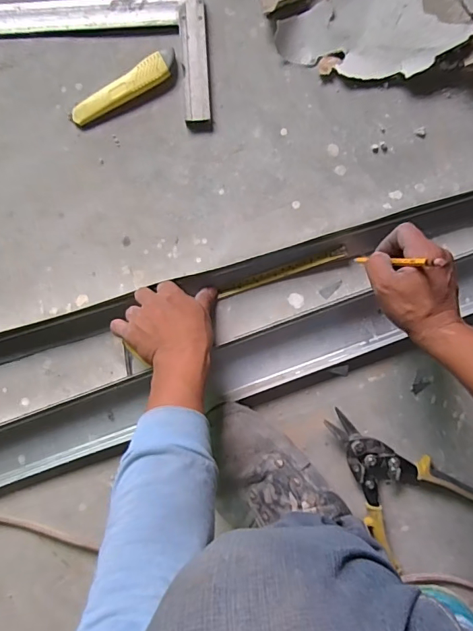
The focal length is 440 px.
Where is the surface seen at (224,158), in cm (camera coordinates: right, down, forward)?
(-1.6, -20.7, 58.4)

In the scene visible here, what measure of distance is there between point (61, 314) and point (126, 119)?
10.72 inches

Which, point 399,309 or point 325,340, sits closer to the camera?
point 399,309

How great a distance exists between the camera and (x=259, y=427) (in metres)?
0.55

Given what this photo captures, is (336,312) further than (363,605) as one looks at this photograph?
Yes

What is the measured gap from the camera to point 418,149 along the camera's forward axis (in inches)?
22.87

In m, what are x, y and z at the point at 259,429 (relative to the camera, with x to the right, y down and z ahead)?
(0.029, 0.141, 0.548)

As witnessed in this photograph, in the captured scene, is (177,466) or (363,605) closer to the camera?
(363,605)

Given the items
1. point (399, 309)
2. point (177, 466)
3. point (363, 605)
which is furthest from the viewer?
point (399, 309)

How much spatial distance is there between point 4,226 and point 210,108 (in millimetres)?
314

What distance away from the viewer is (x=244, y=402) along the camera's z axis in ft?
1.93

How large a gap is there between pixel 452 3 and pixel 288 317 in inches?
16.80

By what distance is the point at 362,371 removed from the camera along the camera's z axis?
59.5cm

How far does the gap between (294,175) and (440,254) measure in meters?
0.23

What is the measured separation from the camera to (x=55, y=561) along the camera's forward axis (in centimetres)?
60.1

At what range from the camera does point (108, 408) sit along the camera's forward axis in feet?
1.98

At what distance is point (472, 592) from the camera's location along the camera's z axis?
60.1 cm

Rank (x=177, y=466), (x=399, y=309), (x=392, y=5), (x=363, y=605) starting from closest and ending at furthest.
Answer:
(x=363, y=605), (x=177, y=466), (x=399, y=309), (x=392, y=5)

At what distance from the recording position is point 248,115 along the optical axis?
581 mm

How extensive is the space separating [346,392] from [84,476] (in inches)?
15.03

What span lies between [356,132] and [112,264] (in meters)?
0.37

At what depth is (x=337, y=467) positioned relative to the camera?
0.60 metres

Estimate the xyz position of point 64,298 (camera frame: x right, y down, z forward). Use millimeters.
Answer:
(-230, -23, 591)
